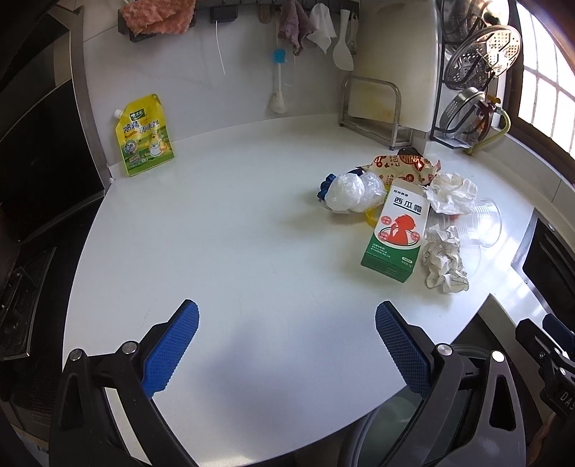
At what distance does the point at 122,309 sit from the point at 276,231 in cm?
19.8

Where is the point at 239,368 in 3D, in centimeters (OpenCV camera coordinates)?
(-3.7, 9.8, 14.6)

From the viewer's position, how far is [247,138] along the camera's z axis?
1.703ft

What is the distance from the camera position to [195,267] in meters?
0.219

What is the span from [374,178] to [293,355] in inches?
8.24

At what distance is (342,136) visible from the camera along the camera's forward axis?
528 millimetres

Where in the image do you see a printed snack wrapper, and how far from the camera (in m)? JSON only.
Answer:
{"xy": [403, 167], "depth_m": 0.251}

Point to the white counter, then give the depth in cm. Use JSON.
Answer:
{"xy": [234, 252], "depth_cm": 23.5}

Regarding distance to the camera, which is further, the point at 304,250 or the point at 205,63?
the point at 205,63

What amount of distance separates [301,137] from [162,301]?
48.2 centimetres

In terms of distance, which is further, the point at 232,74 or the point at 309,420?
the point at 232,74

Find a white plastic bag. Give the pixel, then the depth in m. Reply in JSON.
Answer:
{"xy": [350, 192], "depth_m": 0.216}

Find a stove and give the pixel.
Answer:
(22,295)

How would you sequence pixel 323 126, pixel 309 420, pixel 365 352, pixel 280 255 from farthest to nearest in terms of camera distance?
pixel 323 126
pixel 280 255
pixel 365 352
pixel 309 420

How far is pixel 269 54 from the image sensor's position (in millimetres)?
399

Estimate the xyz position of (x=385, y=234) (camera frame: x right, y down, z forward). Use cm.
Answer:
(9.5, -0.6, 19.9)

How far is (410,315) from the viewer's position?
0.171m

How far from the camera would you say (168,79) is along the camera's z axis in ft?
1.141

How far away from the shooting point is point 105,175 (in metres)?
0.376

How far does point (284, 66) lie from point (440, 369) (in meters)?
0.622

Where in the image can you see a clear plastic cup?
(482, 223)

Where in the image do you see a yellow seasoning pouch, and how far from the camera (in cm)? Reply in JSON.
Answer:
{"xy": [144, 137], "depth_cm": 39.0}

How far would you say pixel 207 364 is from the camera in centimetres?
14.7
